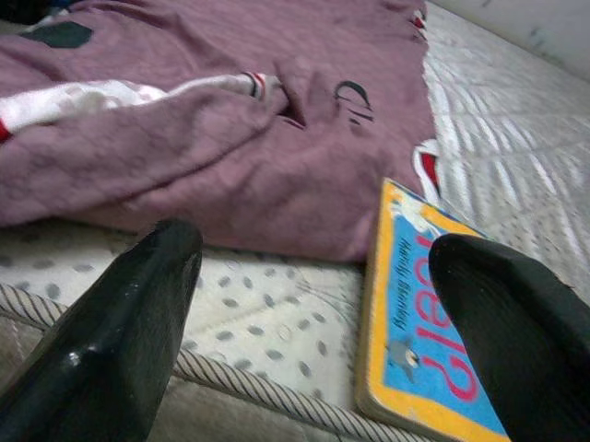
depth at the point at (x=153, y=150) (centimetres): 18.6
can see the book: yes
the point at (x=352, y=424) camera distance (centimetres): 18.8
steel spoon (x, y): steel spoon not visible
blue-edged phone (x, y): no blue-edged phone in this image
